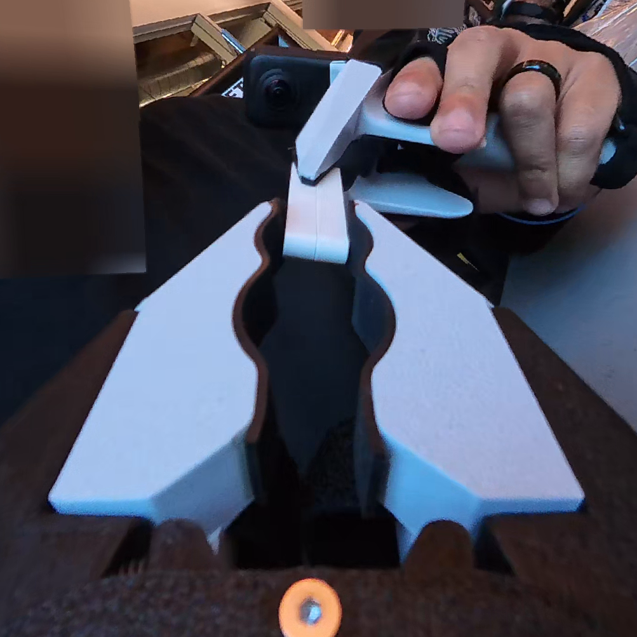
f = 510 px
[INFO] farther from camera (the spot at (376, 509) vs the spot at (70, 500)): the spot at (376, 509)
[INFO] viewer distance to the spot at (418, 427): 75 mm
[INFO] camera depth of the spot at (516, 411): 77 mm
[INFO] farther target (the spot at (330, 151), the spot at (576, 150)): the spot at (576, 150)
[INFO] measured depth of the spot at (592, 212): 313 mm
